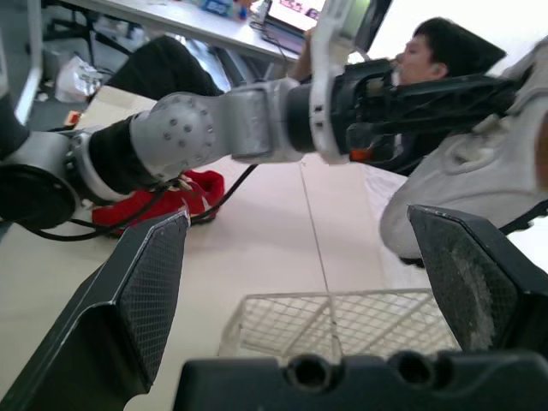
Could you estimate how far the spot at (x=201, y=181) is from the camera?
44.4 centimeters
From where this photo was taken, how far away is the spot at (x=443, y=104)?
18.0 centimeters
How far back from the lens is the spot at (x=364, y=185)?
70.7 centimeters
Depth estimate for the spot at (x=145, y=295), please.
7.1 centimeters
